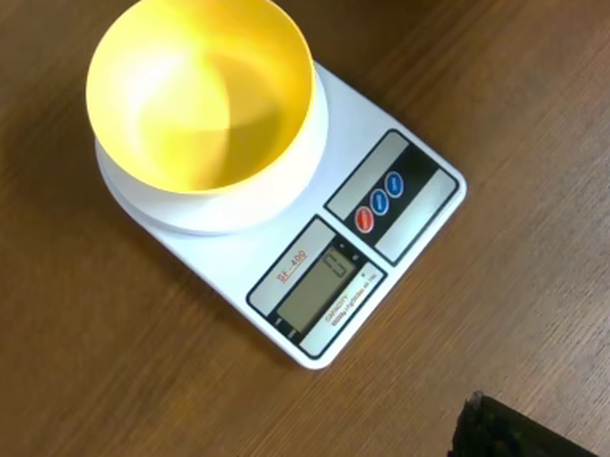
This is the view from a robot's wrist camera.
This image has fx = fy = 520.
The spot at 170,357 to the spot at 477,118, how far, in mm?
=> 254 mm
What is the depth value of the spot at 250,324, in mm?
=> 319 mm
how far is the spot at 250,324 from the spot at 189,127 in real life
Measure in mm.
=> 126 mm
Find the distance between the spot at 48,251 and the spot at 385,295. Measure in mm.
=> 217 mm
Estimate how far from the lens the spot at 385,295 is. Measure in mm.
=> 316 mm
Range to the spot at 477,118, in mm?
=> 364 mm
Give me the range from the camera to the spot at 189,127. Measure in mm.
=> 303 mm
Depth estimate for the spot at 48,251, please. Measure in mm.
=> 319 mm
